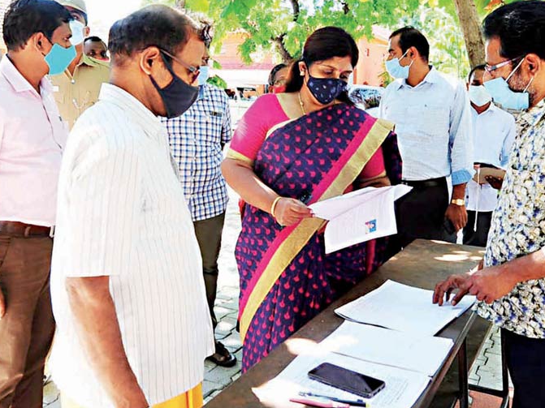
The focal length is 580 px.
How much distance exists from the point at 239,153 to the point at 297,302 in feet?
2.20

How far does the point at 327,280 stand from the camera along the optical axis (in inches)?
96.9

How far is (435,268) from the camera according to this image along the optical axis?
104 inches

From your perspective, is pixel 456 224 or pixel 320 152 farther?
pixel 456 224

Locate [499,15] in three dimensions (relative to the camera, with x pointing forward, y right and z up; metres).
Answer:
(1.73, 0.68, 0.57)

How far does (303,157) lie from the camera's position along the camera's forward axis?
2.39 m

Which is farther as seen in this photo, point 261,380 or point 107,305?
point 261,380

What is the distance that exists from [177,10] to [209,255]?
2.30m

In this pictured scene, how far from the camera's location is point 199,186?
3459mm

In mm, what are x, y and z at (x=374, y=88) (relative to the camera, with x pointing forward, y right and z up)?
(8141, 1434, 1616)

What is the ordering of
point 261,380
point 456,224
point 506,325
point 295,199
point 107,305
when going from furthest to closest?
point 456,224 → point 295,199 → point 506,325 → point 261,380 → point 107,305

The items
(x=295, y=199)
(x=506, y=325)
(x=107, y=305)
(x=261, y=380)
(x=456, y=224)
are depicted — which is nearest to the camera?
(x=107, y=305)

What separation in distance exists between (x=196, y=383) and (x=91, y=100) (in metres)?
2.52

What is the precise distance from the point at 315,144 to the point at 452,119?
1.64m

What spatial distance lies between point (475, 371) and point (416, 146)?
145 centimetres

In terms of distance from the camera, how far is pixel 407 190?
7.72 feet

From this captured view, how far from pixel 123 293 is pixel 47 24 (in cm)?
136

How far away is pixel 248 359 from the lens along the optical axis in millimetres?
2558

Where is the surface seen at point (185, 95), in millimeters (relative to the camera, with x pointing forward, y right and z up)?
(1510, -224, 281)

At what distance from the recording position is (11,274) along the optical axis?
7.34 ft

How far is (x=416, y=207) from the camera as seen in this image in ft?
12.2

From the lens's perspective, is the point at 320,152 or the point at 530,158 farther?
the point at 320,152

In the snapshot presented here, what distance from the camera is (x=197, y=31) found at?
1.48 meters
